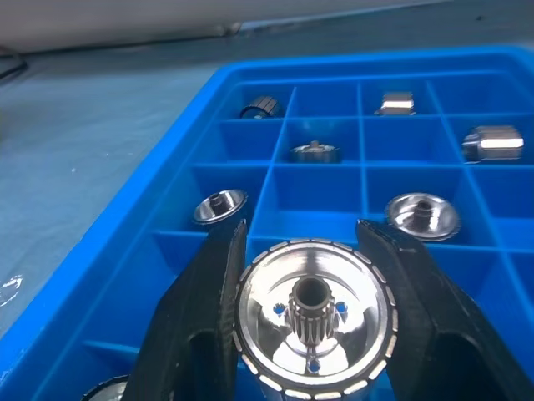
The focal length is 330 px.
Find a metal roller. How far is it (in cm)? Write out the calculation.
Position in the image: (310, 316)
Edge pixels: (234, 320), (397, 320)
Span in the image = 397 - 234 = 163 px
Real span ≈ 3.7 cm
Distance from the camera = focal length * real span / span in the image = 330 * 3.7 / 163 = 7.5 cm
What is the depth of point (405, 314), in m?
0.071
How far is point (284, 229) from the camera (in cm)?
18.8
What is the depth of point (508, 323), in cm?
11.1
